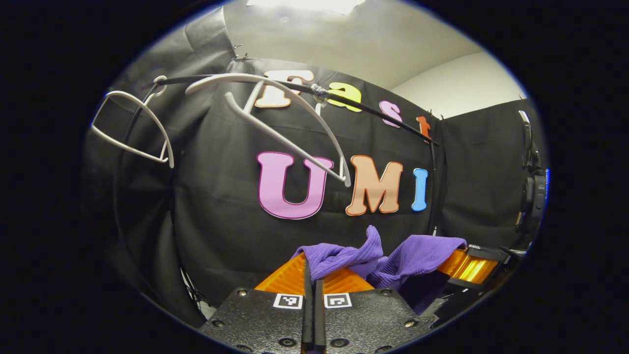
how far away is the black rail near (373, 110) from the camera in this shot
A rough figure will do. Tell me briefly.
32 centimeters, roughly.
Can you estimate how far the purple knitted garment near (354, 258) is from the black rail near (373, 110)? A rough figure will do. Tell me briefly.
Best guess: 34 centimeters.
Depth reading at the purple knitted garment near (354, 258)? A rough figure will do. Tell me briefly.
11 centimeters or so.
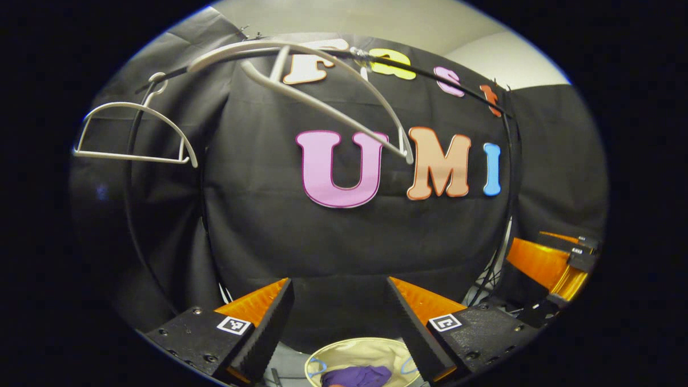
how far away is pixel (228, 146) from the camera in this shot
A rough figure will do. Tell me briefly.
49 centimeters, roughly.
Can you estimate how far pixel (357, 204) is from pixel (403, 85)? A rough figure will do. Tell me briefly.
Best guess: 57 centimeters.
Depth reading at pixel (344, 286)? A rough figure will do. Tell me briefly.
59 centimeters or so.
